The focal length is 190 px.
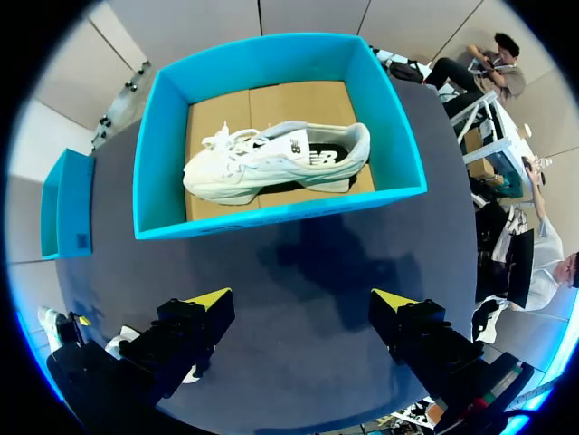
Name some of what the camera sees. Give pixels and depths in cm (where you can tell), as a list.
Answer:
- teal shoebox (271,218)
- white shoe (275,159): 20.9 cm

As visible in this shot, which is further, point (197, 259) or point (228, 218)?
point (197, 259)

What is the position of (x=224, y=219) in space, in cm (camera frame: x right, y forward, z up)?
(-7.7, 18.0, 0.3)

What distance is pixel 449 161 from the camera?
352 millimetres

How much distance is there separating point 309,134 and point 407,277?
0.322 meters

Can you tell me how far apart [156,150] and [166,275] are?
240 mm

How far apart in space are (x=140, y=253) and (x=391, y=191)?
478 millimetres

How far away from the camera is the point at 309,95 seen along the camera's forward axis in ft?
1.087

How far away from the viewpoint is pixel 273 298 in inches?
12.49

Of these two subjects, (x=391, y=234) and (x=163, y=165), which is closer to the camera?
(x=163, y=165)

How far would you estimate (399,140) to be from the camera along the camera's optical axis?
22.2 centimetres

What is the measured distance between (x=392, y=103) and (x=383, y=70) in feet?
0.219

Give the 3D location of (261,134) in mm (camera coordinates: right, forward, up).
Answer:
(-54, 226, 115)

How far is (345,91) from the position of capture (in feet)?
1.103

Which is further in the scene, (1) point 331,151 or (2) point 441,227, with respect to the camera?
(2) point 441,227

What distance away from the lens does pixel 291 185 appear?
0.324 meters

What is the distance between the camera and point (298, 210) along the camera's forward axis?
18.6cm

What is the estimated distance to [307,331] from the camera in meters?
0.318
